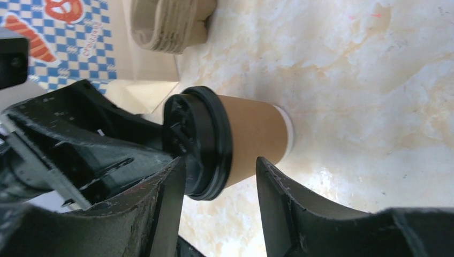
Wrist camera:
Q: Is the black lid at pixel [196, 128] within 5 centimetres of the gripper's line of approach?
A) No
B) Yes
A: B
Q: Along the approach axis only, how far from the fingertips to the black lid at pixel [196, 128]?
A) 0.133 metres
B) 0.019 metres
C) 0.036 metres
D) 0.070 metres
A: B
